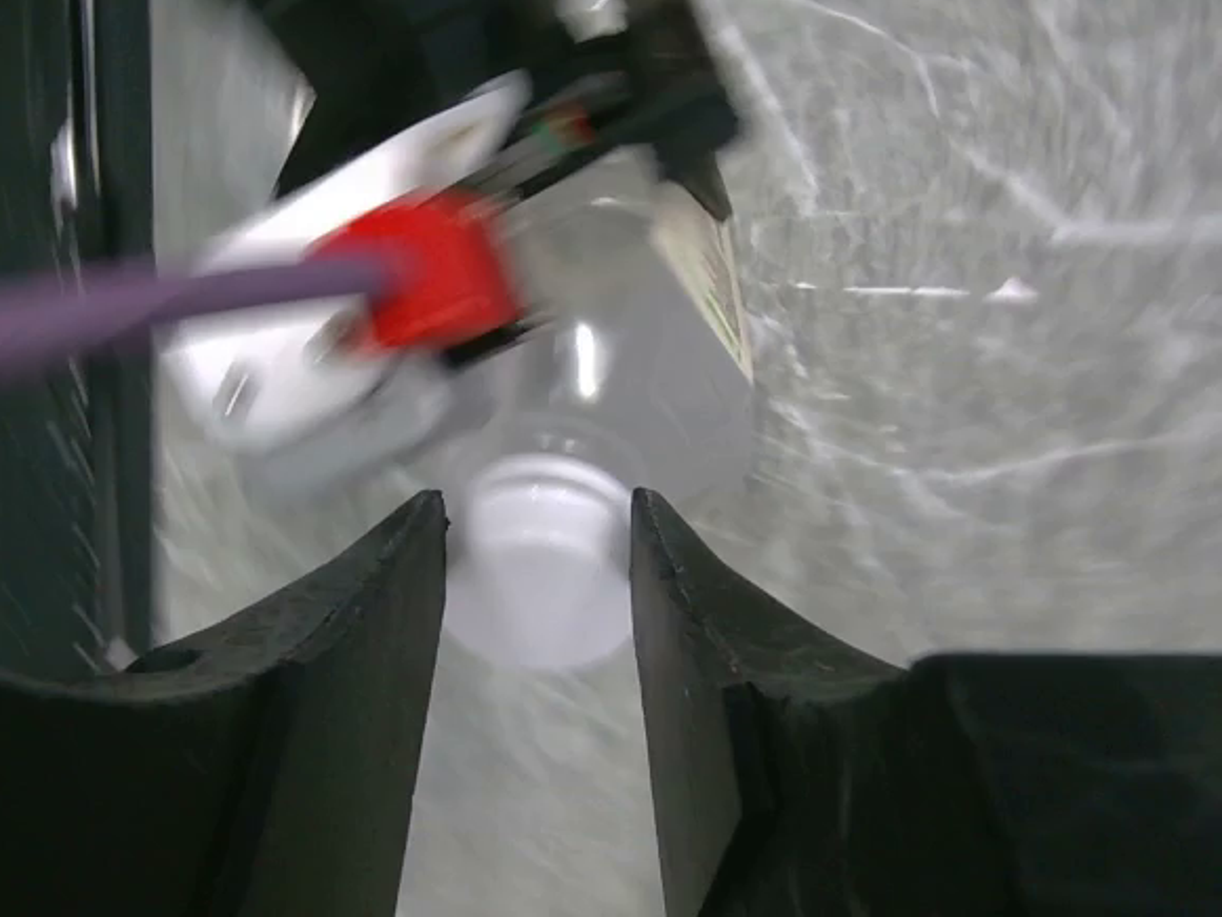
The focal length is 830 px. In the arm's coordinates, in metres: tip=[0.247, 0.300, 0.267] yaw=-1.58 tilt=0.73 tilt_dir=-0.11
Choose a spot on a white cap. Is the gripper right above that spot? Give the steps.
White cap: at (537, 579)
Spot straight below the gripper: (535, 510)
Gap right in the picture ≈ -0.001 m
Gap up in the picture ≈ -0.009 m
Picture right, in the arm's axes = (cos(yaw), sin(yaw)) = (cos(-1.58), sin(-1.58)) = (-0.009, -1.000)
Picture up, in the arm's axes = (-sin(yaw), cos(yaw)) = (1.000, -0.009)
Move = gap right × picture right + gap up × picture up = -0.001 × (-0.009, -1.000) + (-0.009) × (1.000, -0.009) = (-0.009, 0.001) m
Target = tip + move = (0.247, 0.300) + (-0.009, 0.001) = (0.238, 0.301) m
Distance to move = √((-0.009)² + 0.001²) = 0.009 m
Lined up (within 0.02 m)? 0.009 < 0.02, so yes
